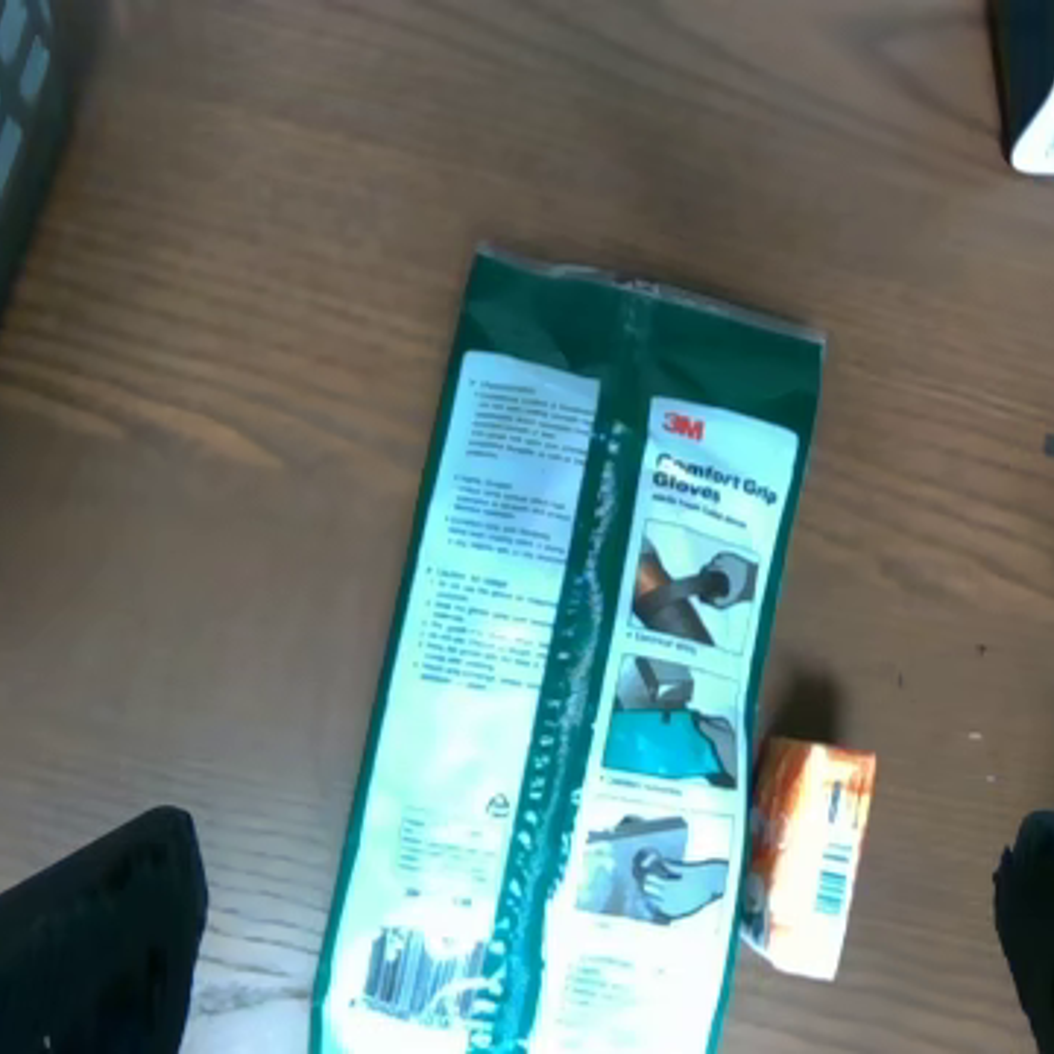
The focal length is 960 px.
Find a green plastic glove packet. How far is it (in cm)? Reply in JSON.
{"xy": [534, 917], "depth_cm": 31.0}
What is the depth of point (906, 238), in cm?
41.7
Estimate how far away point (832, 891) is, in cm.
31.7
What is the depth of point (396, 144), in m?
0.393
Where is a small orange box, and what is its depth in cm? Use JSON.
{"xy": [812, 777], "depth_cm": 32.2}
